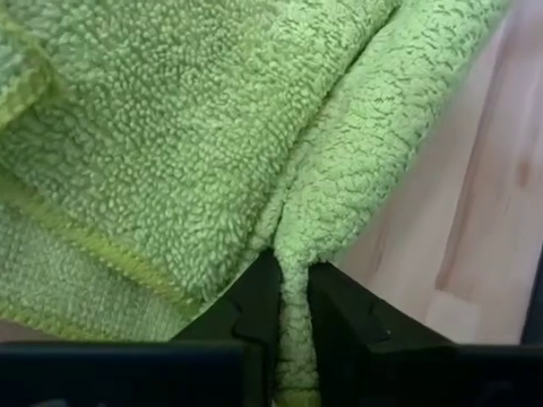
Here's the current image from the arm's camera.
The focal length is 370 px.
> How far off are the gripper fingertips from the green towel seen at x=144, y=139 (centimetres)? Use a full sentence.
Measured from the fingertips, the green towel is 5.7 cm away.
